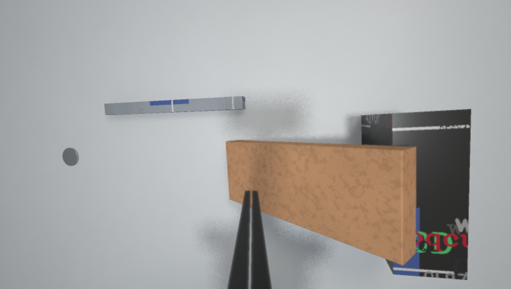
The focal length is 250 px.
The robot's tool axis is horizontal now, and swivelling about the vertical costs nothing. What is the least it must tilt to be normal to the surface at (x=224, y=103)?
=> 90 degrees
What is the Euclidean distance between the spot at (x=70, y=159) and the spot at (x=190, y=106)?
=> 15.6 cm
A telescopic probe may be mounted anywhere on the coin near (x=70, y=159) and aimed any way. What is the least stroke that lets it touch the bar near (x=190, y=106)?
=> 6.1 cm
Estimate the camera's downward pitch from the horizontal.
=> 76 degrees
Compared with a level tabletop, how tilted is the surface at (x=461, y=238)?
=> 0 degrees
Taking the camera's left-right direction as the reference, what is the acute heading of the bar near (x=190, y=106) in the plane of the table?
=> 2 degrees
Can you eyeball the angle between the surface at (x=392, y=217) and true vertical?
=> 52 degrees
